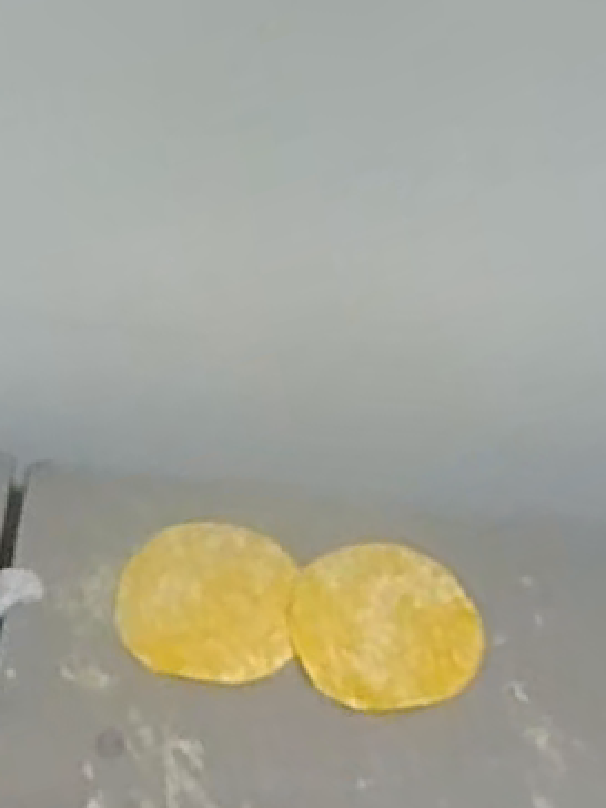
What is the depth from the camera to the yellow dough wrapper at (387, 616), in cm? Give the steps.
Opposite edges: (289, 625), (485, 627)
True size across the line of sight ≈ 8.4 cm
Apparent size = sqrt((485 - 289)^2 + (627 - 625)^2) = 196 px
Focal length ≈ 1480 px
Depth = focal length * true size / apparent size = 1480 * 8.4 / 196 = 63.4 cm
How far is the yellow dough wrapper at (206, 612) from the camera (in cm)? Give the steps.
Opposite edges: (115, 598), (292, 598)
True size across the line of sight ≈ 7.6 cm
Apparent size = 292 - 115 = 177 px
Depth = focal length * true size / apparent size = 1480 * 7.6 / 177 = 63.5 cm
